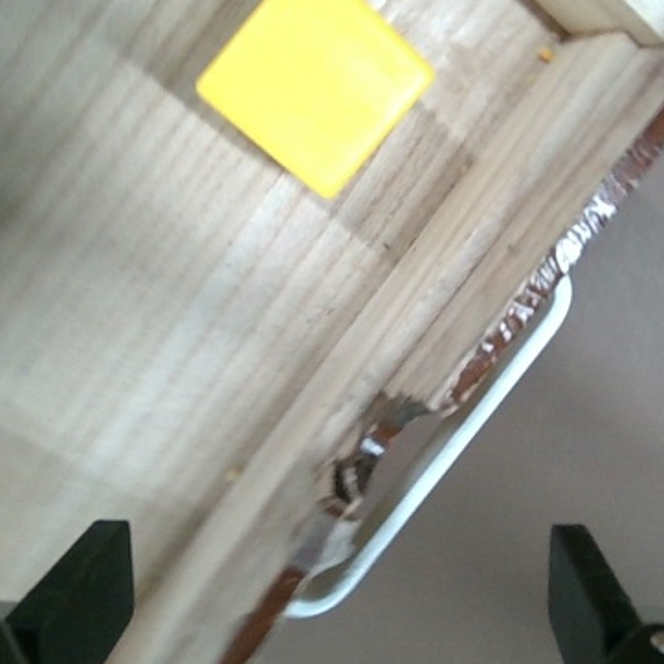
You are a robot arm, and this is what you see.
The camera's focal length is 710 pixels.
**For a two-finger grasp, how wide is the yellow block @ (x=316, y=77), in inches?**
2.2 in.

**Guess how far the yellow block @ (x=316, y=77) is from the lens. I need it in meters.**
0.224 m.

